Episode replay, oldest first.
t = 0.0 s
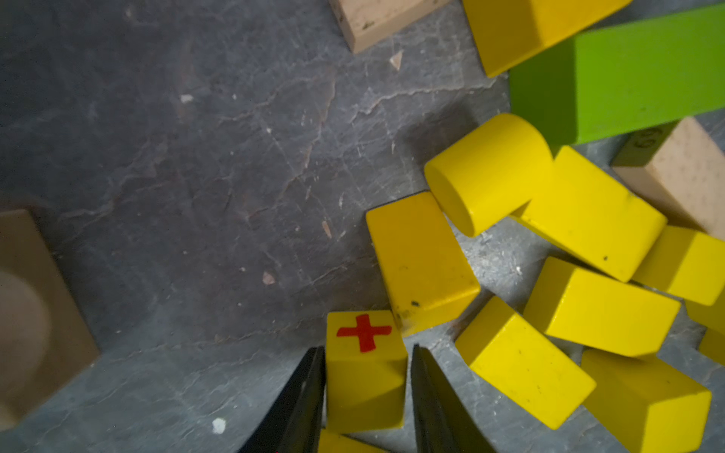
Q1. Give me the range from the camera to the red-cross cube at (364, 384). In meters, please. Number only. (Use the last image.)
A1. 0.087

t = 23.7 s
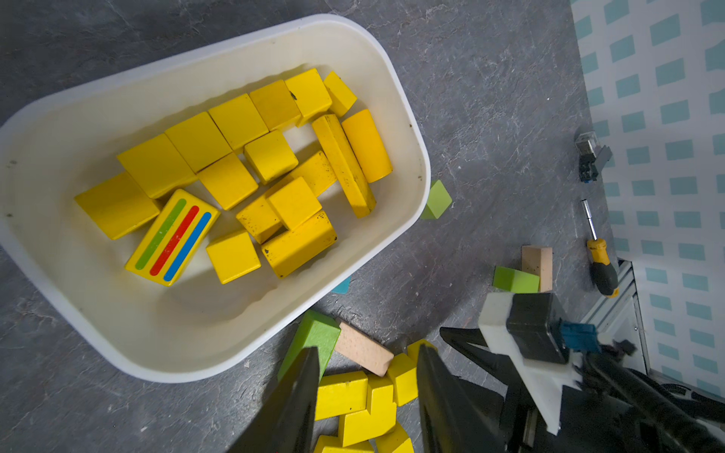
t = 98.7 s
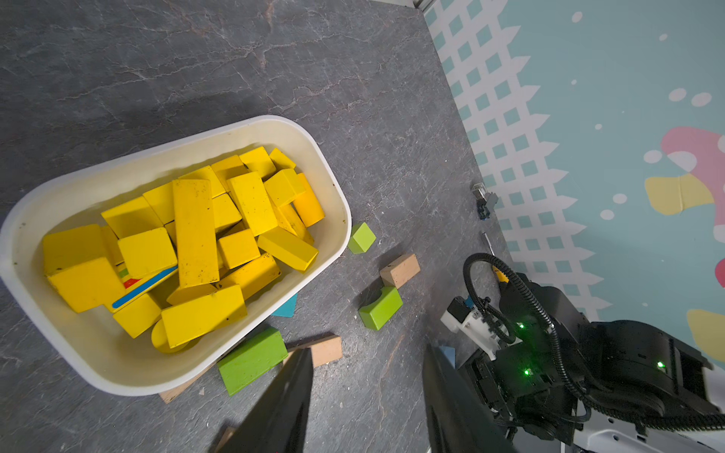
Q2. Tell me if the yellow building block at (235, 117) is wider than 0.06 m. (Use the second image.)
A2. no

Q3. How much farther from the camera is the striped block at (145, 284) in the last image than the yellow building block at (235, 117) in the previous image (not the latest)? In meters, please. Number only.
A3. 0.029

